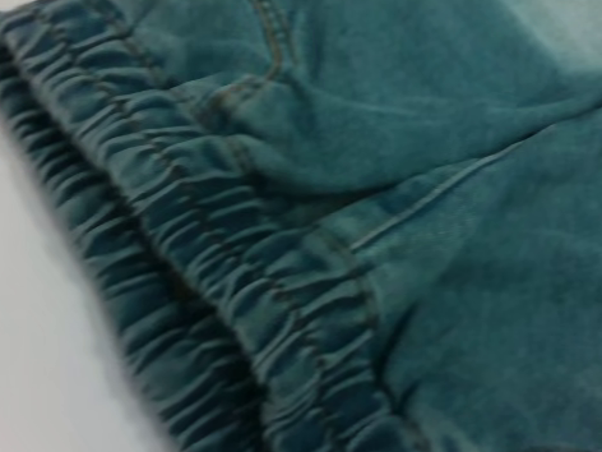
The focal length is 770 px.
Need depth of the waist @ (199, 312) from the camera. Roughly is fine.

Approximately 24 cm

Report the depth value at the surface at (236, 179). Roughly is fine.

Approximately 26 cm

Compute the depth of the surface at (556, 264) in camera coordinates. Roughly is fine.

Approximately 30 cm

From the camera's point of view, is the surface at (292, 125) or the surface at (188, 281) farther away?

The surface at (292, 125)

